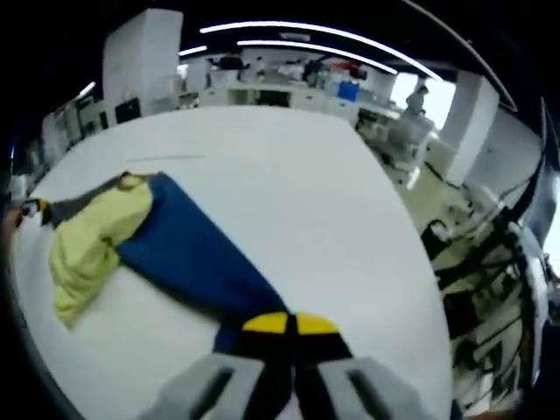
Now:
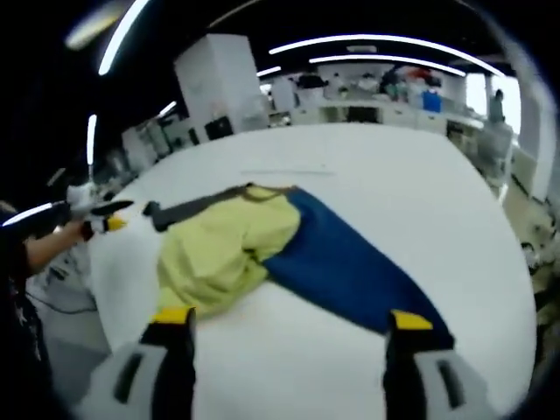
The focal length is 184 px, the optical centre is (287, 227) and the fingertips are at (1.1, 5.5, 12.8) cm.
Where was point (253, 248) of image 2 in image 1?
[109, 237]
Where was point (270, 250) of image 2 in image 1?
[120, 237]
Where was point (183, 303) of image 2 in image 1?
[69, 297]
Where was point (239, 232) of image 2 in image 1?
[99, 222]
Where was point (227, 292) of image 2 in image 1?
[91, 280]
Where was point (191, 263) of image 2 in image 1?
[66, 256]
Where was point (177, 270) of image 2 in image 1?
[60, 265]
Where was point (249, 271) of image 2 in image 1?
[108, 259]
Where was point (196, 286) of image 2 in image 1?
[72, 278]
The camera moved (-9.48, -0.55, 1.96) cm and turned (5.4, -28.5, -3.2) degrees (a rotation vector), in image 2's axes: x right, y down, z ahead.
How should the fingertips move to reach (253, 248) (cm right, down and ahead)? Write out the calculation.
In image 1: (109, 237)
Lens distortion: too large to triangulate
Estimated depth ≈ 24.0 cm
Right of the camera = (x - centre x) × depth / focal length = (253 - 287) × 24.0 / 184 = -4.4 cm
Down from the camera = (y - centre y) × depth / focal length = (248 - 227) × 24.0 / 184 = 2.7 cm
Offset = (right, down, depth) - fingertips = (-4.4, 2.7, 24.0) - (1.1, 5.5, 12.8) = (-5.5, -2.8, 11.2) cm
Would the fingertips close on that exact spot? no
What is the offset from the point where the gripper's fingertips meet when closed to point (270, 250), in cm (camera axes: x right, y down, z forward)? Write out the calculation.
In image 1: (120, 237)
Lens distortion: too large to triangulate
Estimated depth ≈ 24.7 cm
Right of the camera = (x - centre x) × depth / focal length = (270 - 287) × 24.7 / 184 = -2.3 cm
Down from the camera = (y - centre y) × depth / focal length = (250 - 227) × 24.7 / 184 = 3.1 cm
Offset = (right, down, depth) - fingertips = (-2.3, 3.1, 24.7) - (1.1, 5.5, 12.8) = (-3.4, -2.4, 11.9) cm
Would the fingertips close on that exact spot? no
